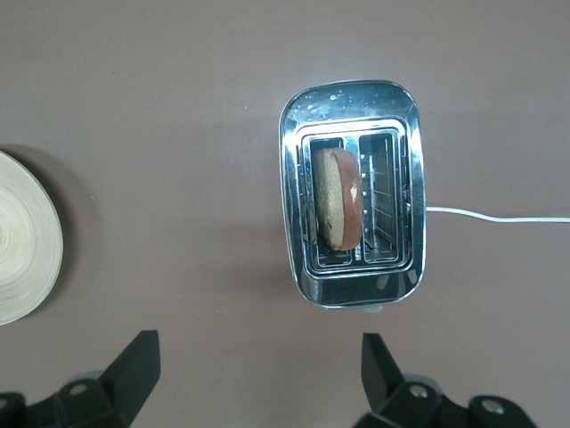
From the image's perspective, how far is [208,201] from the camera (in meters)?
0.562

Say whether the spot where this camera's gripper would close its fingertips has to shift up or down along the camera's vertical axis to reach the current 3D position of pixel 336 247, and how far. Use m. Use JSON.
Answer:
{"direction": "up", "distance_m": 0.026}

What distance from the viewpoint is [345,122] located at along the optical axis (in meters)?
0.360

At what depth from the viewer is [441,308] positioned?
1.900 feet

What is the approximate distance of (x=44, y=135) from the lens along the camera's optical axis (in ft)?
1.814

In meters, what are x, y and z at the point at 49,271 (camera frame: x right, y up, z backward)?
(-0.387, -0.091, -0.555)

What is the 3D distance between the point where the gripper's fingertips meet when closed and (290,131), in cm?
24.9

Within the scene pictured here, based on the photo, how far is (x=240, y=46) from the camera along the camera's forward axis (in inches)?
20.81

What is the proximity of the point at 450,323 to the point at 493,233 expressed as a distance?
0.167 m

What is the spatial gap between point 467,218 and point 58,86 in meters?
0.689

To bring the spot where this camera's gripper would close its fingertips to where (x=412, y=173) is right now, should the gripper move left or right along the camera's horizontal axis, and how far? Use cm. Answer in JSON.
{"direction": "right", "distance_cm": 14.4}

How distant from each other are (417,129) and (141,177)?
0.425 metres

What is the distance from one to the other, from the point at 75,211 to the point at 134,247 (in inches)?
4.47

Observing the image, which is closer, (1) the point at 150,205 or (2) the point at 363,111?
(2) the point at 363,111

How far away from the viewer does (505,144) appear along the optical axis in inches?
21.29

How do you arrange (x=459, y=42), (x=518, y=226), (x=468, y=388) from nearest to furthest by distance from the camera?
(x=459, y=42), (x=518, y=226), (x=468, y=388)

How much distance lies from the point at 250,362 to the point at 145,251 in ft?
0.863

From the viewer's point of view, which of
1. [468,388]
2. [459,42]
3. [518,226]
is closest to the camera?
[459,42]

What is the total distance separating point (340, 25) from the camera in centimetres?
52.1

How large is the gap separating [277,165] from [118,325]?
388 mm

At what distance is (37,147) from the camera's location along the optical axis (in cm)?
55.6

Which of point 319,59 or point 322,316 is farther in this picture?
point 322,316

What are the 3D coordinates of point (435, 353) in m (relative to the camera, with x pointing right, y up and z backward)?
(0.256, -0.238, -0.590)

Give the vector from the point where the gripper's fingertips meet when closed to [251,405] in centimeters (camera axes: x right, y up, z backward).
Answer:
(-5.3, -27.8, -44.6)

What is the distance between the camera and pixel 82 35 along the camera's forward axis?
531mm

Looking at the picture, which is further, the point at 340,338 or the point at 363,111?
the point at 340,338

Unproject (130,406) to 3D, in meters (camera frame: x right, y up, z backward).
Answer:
(-0.056, -0.068, -0.122)
